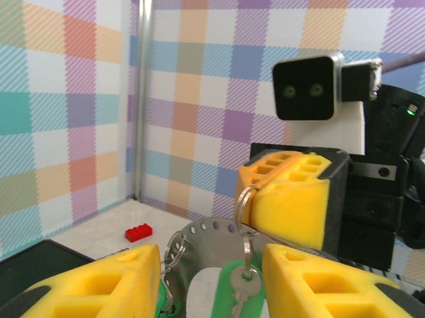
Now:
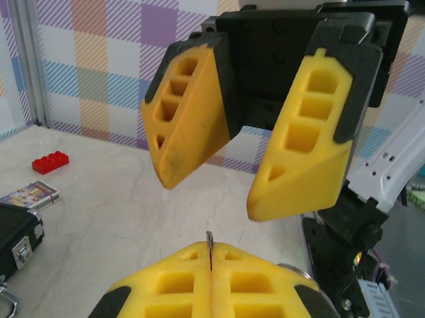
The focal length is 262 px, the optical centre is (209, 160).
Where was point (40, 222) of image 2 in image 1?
hidden
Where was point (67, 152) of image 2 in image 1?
[152, 225]
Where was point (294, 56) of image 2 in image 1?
moved
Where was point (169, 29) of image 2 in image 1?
[246, 128]
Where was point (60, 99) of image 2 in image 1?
[154, 179]
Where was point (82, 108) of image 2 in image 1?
[169, 188]
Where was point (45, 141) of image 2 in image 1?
[137, 213]
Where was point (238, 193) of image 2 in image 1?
hidden
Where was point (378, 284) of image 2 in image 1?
out of view
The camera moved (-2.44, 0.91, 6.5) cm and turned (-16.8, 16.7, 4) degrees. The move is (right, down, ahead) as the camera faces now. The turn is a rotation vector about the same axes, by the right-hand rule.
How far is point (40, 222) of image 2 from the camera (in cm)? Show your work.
Match in image 1: hidden, so can't triangulate
Depth by eye: about 37.7 cm
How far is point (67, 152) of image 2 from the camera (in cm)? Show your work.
Match in image 1: (152, 225)
Lens distortion: small
With the camera's turn undone = (152, 225) rotated by (16.8, -16.7, -4) degrees = (70, 156)
Parallax in y = 156 - 152 = 4 px, too small to triangulate
Depth by eye: about 62.6 cm
